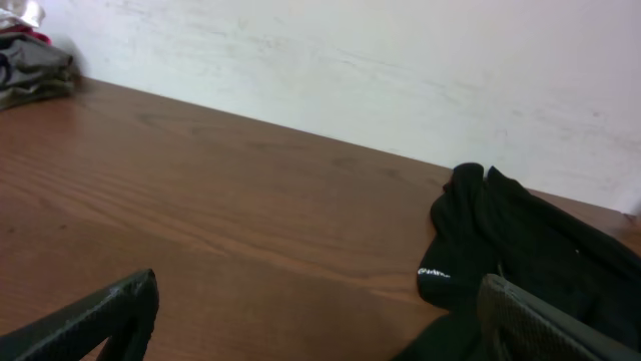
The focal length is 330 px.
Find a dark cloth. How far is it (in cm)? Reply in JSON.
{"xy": [34, 64], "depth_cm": 46.8}
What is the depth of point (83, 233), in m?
0.308
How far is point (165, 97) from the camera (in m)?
0.627
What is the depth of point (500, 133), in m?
0.575
